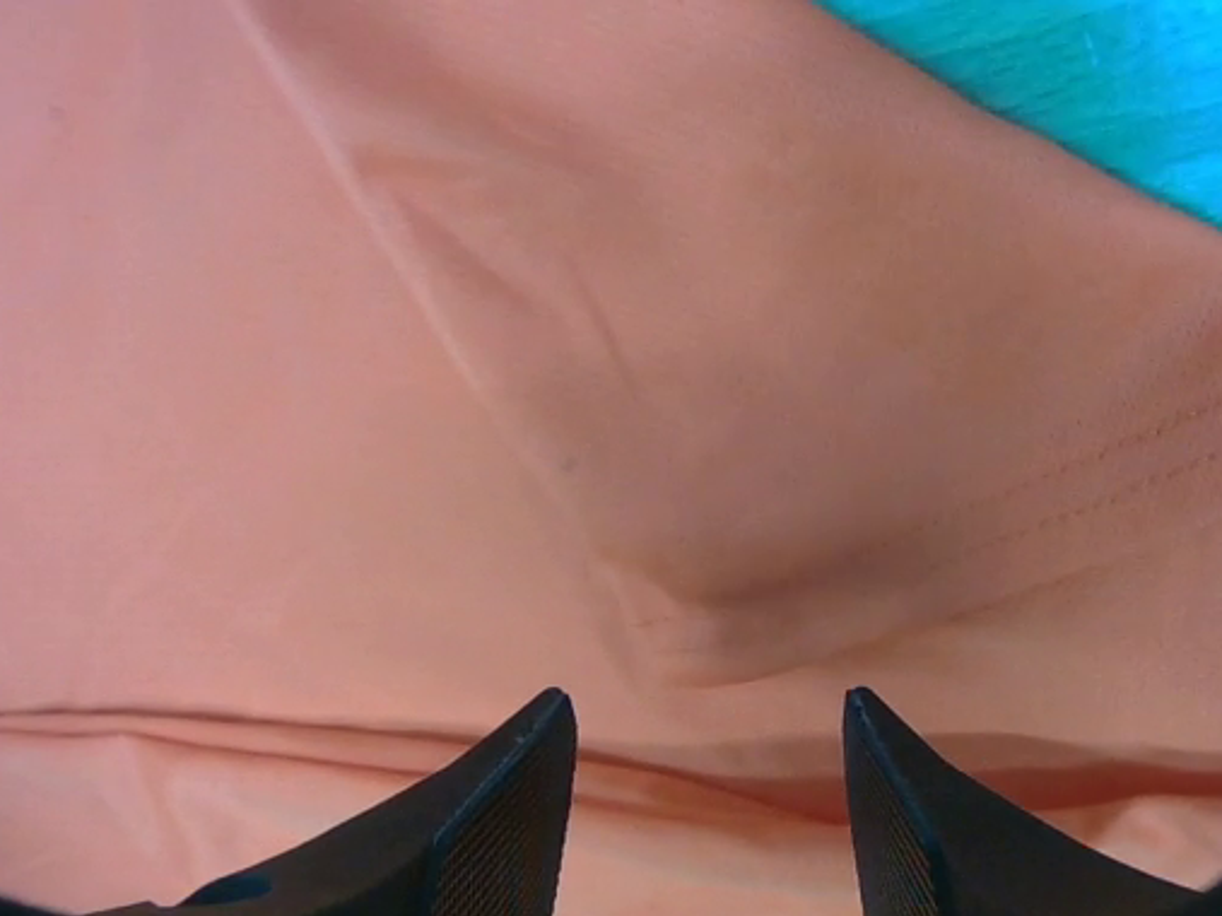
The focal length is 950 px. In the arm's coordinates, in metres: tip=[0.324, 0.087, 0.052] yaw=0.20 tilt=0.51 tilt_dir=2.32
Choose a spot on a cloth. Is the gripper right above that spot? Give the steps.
Cloth: pixel (442, 360)
Going straight down, the gripper lands at: (766, 602)
Error right in the picture ≈ -0.062 m
Error up in the picture ≈ 0.044 m
Picture right, in the arm's axes = (cos(yaw), sin(yaw)) = (cos(0.20), sin(0.20)) = (0.980, 0.199)
Picture up, in the arm's axes = (-sin(yaw), cos(yaw)) = (-0.199, 0.980)
Move = error right * picture right + error up * picture up = -0.062 * (0.980, 0.199) + 0.044 * (-0.199, 0.980) = (-0.070, 0.031) m
New position = tip + move = (0.324, 0.087) + (-0.070, 0.031) = (0.254, 0.118) m
Distance to move = sqrt((-0.070)^2 + 0.031^2) = 0.077 m
Lined up (within 0.02 m)? 0.077 >= 0.02, so no
